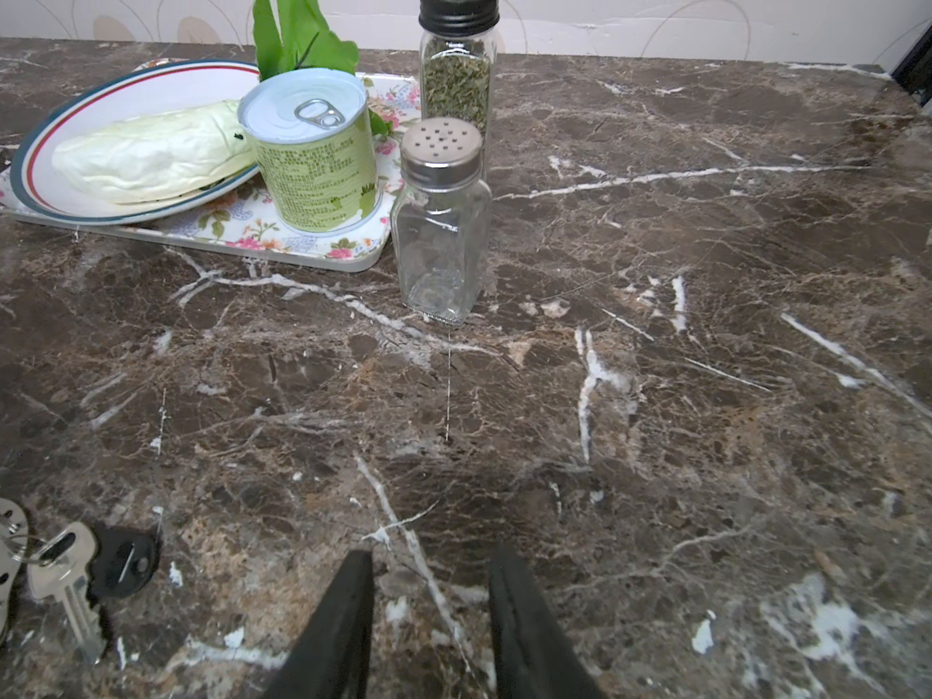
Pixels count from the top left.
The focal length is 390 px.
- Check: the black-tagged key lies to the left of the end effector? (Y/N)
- Y.
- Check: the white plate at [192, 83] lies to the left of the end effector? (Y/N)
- Y.
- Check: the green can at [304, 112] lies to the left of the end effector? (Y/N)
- Y.
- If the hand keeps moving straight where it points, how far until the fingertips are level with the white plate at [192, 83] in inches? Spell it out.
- Fourteen inches.
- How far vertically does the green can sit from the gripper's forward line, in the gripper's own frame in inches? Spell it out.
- Up four inches.
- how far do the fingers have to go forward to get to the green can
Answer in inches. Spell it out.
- Eight inches.
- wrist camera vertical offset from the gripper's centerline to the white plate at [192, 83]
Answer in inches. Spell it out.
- Up five inches.
